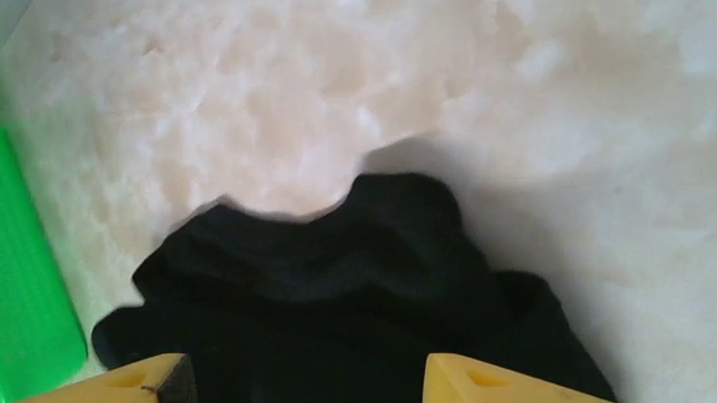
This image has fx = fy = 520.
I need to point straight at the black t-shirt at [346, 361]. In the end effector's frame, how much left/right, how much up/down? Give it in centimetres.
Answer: 1.8 right / 9.9 down
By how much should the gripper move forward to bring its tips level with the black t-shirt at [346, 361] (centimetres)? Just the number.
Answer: 10.4
